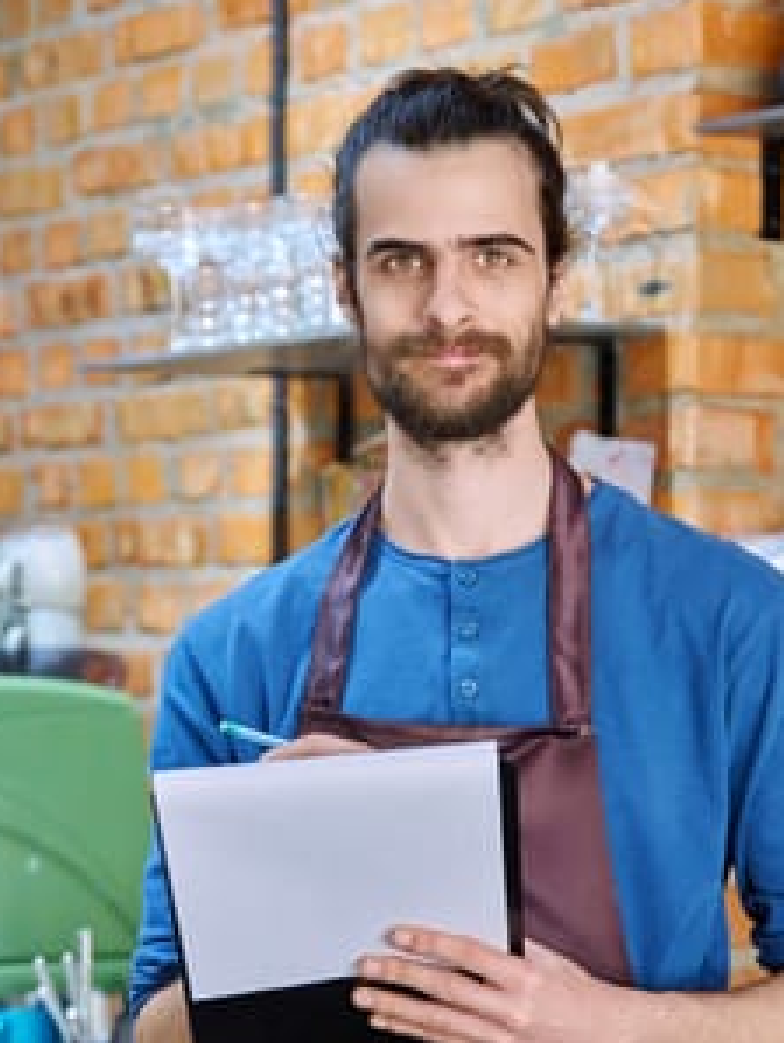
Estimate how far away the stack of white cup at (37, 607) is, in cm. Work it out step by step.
Endpoints: (41, 526), (41, 670)
Real size ≈ 20.2 cm
Apparent size = 670 - 526 = 144 px
Focal length ≈ 3290 px
Distance = focal length * real size / apparent size = 3290 * 20.2 / 144 = 461.5 cm
